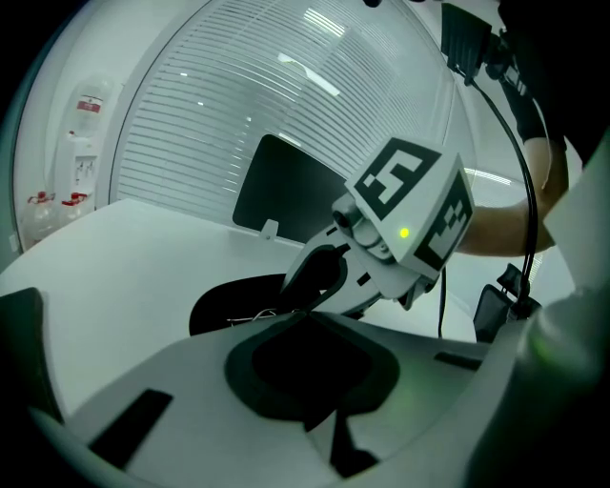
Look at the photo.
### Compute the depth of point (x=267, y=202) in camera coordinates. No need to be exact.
0.35 meters

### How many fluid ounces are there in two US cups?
Two US cups hold 16 US fluid ounces.

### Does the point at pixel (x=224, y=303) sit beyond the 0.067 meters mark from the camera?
yes

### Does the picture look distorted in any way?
Yes, it has a strong fisheye look, with curved lines and dark corners.

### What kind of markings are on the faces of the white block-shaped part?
They are black-and-white square patterns that look like fiducial markers.

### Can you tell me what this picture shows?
It is a wide-angle view over a white table, with a white device bearing black-and-white markers, a person's arm, window blinds and some clear plastic bottles in the background.

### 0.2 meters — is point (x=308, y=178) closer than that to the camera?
no

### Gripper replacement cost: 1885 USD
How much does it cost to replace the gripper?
Replacing the gripper costs 1885 USD.

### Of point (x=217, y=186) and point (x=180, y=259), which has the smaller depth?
point (x=180, y=259)

